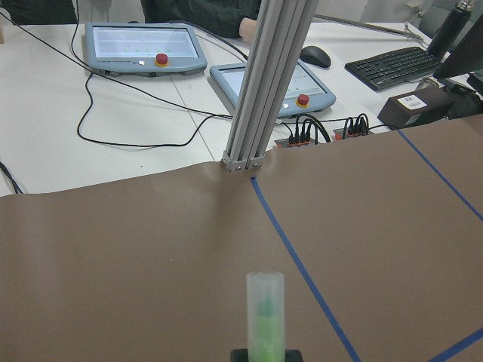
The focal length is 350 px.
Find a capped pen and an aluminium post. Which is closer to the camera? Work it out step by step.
Capped pen: pixel (266, 314), depth ≈ 14.9 cm
Aluminium post: pixel (261, 82), depth ≈ 47.1 cm
Depths: 14.9 < 47.1
Answer: capped pen
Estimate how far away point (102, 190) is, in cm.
51.9
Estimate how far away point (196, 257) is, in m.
0.481
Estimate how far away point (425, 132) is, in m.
0.806
